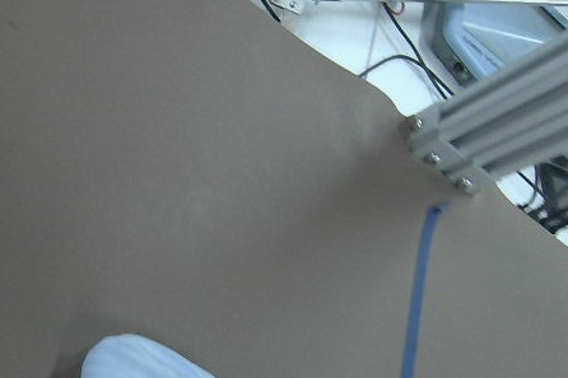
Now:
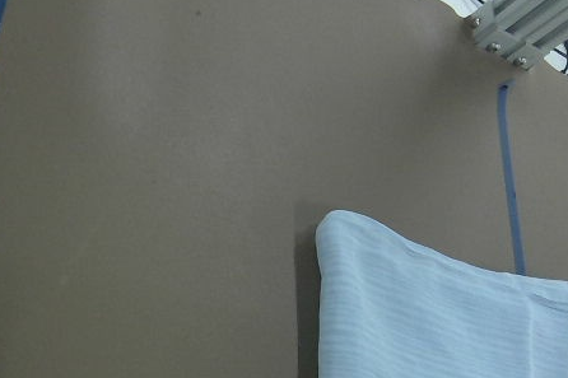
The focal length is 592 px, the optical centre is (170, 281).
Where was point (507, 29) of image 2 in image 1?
[452, 141]
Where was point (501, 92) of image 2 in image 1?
[431, 215]
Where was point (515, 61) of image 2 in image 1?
[457, 181]
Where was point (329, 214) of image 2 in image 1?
[104, 341]
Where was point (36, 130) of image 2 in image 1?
out of view
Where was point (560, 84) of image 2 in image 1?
[513, 221]
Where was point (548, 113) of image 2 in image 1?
[486, 254]
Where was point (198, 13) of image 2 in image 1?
[10, 21]
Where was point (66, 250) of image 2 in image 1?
out of view
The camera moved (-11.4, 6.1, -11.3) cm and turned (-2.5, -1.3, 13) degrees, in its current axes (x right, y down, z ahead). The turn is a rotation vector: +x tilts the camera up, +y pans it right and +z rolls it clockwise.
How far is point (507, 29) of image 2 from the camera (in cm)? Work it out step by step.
Same point in image 1: (452, 141)
Lens distortion: small
Without the rotation = (452, 141) rotated by (2.5, 1.3, -13) degrees = (430, 49)
Shift in x = 430 - 507 = -77 px
Pixels from centre = 430 - 170 = 260 px
Depth = (focal length × move right - pixels from centre × move ahead) / shift = (592 × (-11.4) - 260 × (-11.3)) / (-77) = (-6748.8 - (-2938)) / (-77) = -3810.8 / (-77) = 49.5 cm
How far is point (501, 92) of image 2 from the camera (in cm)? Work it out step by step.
Same point in image 1: (431, 215)
Lens distortion: small
Without the rotation = (431, 215) rotated by (2.5, 1.3, -13) degrees = (424, 128)
Shift in x = 424 - 501 = -77 px
Pixels from centre = 424 - 170 = 254 px
Depth = (focal length × move right - pixels from centre × move ahead) / shift = (592 × (-11.4) - 254 × (-11.3)) / (-77) = (-6748.8 - (-2870.2)) / (-77) = -3878.6 / (-77) = 50.4 cm
